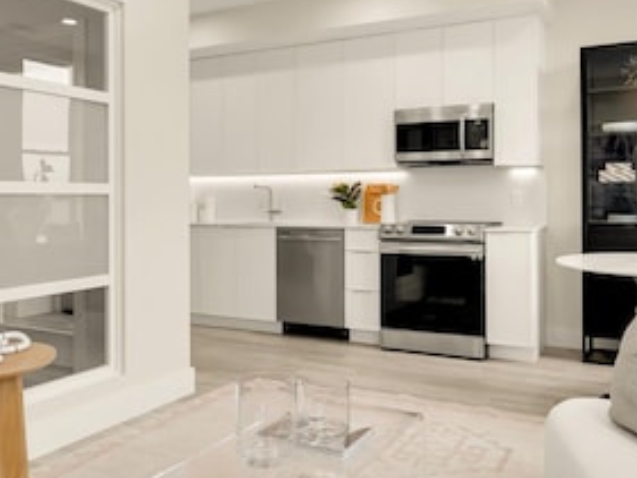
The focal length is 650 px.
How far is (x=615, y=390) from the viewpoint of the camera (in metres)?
2.00

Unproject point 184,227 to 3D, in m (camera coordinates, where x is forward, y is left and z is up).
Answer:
(3.82, 0.78, 0.08)

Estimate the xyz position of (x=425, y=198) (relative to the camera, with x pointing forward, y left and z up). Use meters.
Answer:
(5.40, -0.89, 0.35)

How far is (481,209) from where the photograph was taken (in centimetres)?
519

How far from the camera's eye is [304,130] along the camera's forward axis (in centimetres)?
560

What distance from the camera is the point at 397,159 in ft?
16.9

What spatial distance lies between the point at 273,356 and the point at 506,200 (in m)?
2.17

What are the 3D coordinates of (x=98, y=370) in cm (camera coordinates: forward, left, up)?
(338, 111, -66)

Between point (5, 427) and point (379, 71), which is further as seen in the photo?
point (379, 71)

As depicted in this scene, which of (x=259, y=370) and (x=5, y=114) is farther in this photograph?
(x=259, y=370)

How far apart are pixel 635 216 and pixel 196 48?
3.94 m

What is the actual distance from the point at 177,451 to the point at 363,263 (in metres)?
2.62

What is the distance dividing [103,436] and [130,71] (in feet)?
6.06

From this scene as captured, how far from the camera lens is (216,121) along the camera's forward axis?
6.05 metres

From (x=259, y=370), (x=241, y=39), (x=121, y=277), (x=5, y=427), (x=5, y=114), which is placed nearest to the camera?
(x=5, y=427)

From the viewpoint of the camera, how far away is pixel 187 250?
3.85m

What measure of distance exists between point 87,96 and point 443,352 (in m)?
3.12

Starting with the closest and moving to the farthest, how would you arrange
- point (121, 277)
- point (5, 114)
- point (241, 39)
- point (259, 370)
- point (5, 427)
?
1. point (5, 427)
2. point (5, 114)
3. point (121, 277)
4. point (259, 370)
5. point (241, 39)

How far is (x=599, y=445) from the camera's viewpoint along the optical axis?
1.88 metres

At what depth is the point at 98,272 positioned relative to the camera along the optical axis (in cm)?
336

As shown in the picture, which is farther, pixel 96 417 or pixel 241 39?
pixel 241 39

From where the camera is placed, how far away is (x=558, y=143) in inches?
199

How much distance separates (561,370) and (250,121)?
130 inches
